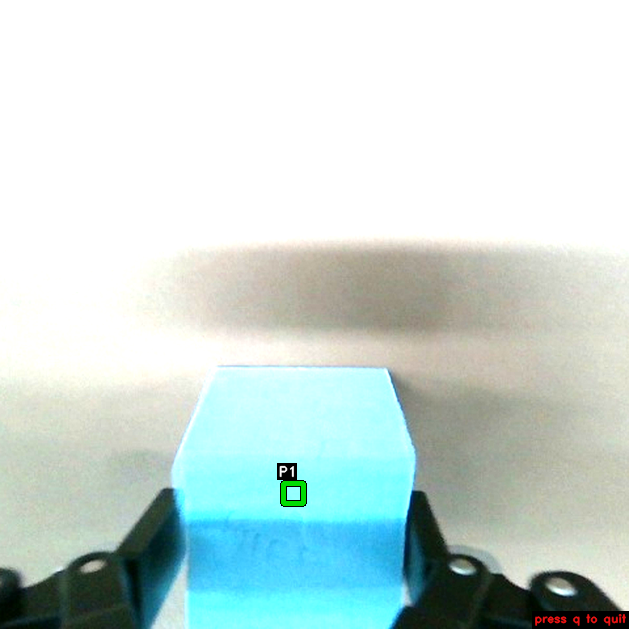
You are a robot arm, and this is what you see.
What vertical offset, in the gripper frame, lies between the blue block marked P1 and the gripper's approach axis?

Up 2.0 cm

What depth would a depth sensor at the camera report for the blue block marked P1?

13.1 cm

